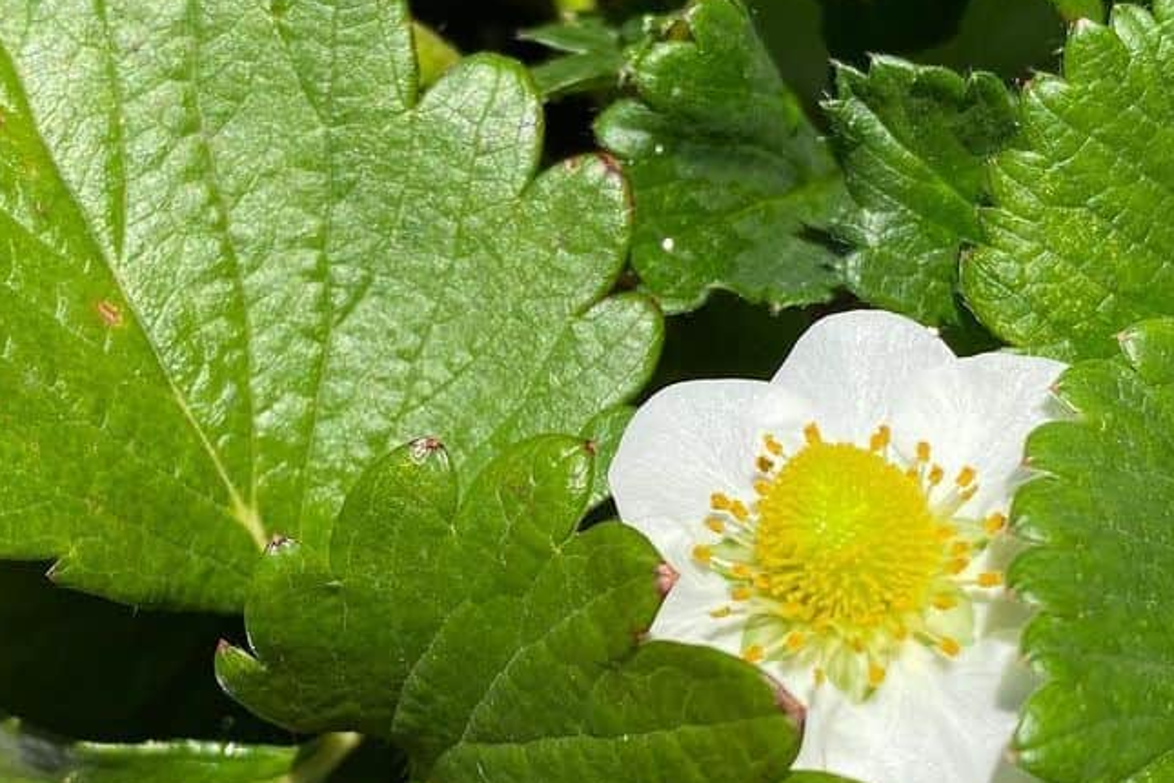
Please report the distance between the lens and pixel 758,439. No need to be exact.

19 centimeters

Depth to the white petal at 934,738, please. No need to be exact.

18 centimeters

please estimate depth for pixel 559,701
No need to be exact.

18 centimeters

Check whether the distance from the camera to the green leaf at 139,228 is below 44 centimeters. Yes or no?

Yes

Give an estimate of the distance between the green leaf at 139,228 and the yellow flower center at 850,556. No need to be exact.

5 centimeters

